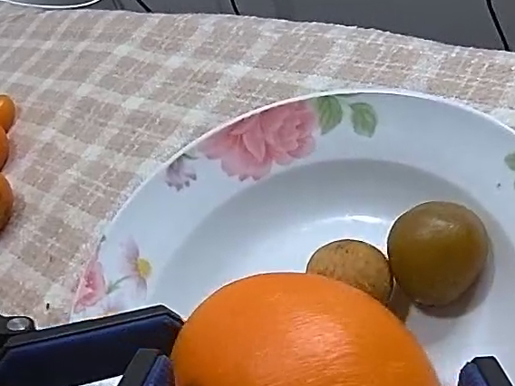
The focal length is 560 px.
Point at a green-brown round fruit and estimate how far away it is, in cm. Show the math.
Location: (440, 240)
Endpoints: (438, 201), (438, 305)
Span in pixels = 305 − 201 = 104 px
Real span ≈ 3.3 cm
Distance from the camera = focal length × real span / span in pixels = 560 × 3.3 / 104 = 17.8 cm
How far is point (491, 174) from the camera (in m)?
0.187
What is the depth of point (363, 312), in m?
0.129
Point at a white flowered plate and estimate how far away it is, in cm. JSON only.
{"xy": [298, 175], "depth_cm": 21.8}
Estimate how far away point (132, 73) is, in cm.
32.6
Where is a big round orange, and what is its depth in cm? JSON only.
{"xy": [298, 379], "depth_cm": 11.2}
